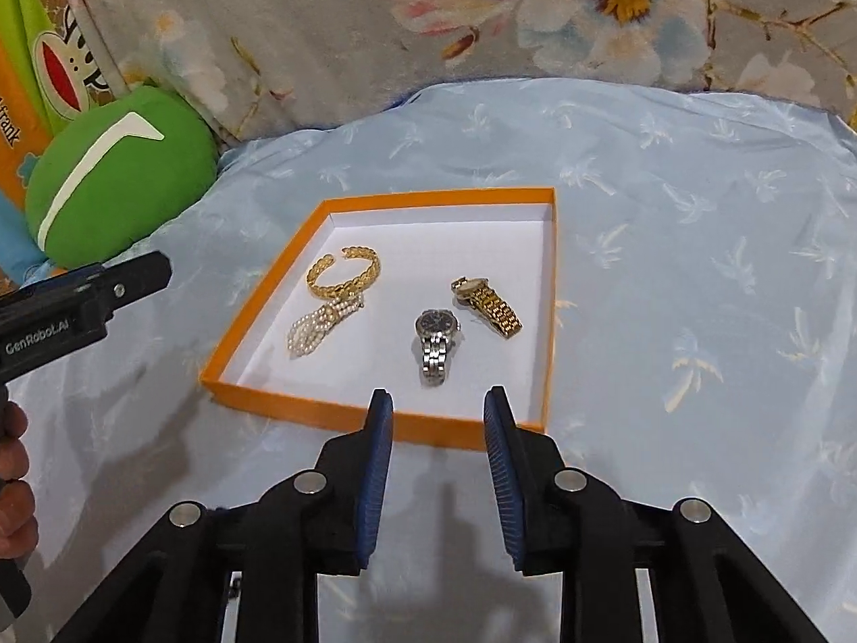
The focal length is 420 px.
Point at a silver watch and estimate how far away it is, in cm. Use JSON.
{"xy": [436, 342], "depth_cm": 23.5}
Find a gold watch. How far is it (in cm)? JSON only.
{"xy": [487, 306], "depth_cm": 26.0}
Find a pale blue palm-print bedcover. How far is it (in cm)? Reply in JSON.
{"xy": [738, 278], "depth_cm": 24.3}
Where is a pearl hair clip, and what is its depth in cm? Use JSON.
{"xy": [319, 324], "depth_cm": 28.1}
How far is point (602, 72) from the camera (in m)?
0.406
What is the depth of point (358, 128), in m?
0.497
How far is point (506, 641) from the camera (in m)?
0.130
